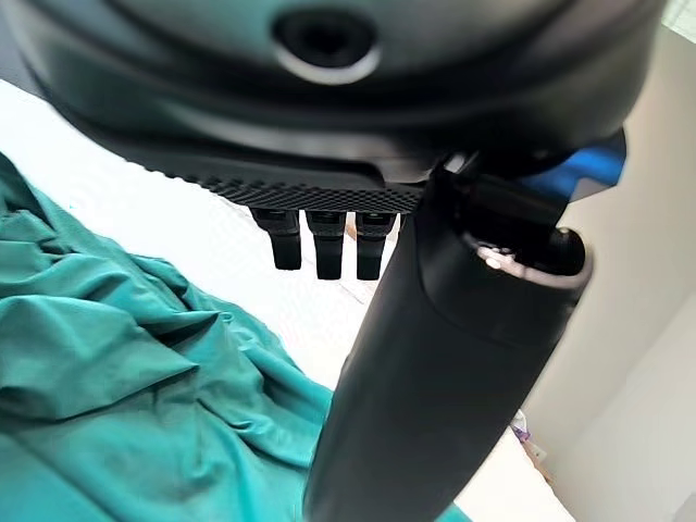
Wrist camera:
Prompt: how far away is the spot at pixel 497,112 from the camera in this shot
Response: Looks like 5.3 centimeters.

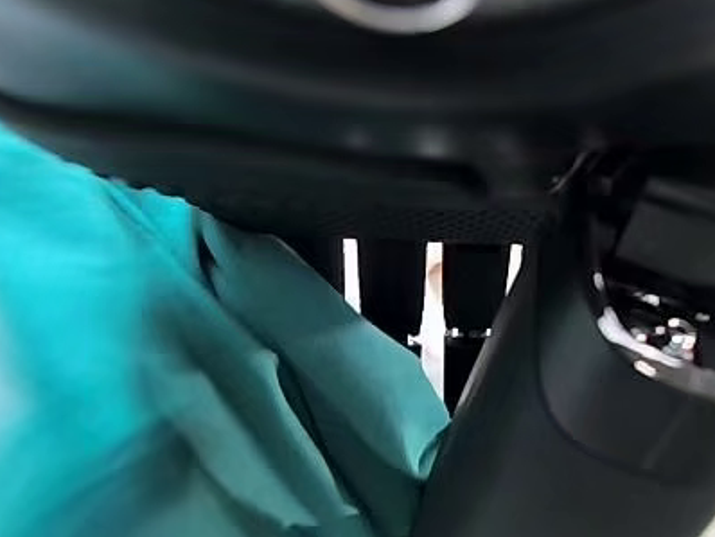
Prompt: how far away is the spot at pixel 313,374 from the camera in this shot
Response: Looks like 11.3 centimeters.

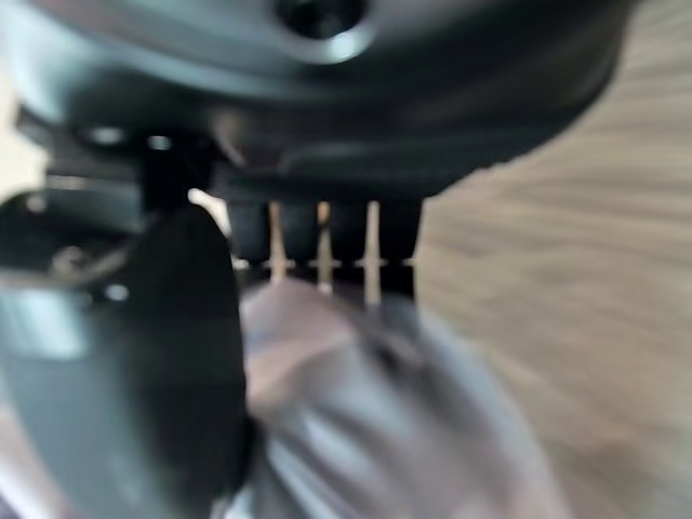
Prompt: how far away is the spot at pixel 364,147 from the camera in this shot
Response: Looks like 6.1 centimeters.

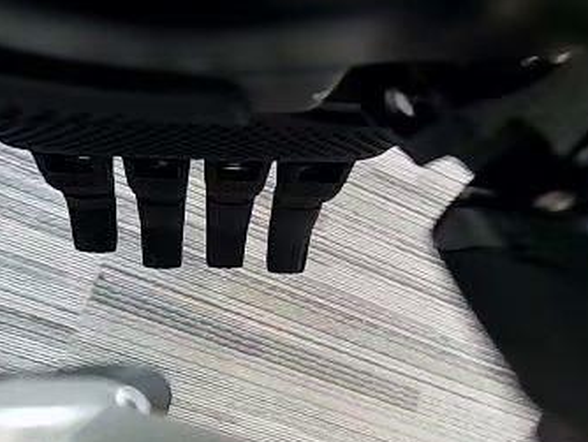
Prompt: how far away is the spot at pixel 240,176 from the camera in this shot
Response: Looks like 12.2 centimeters.

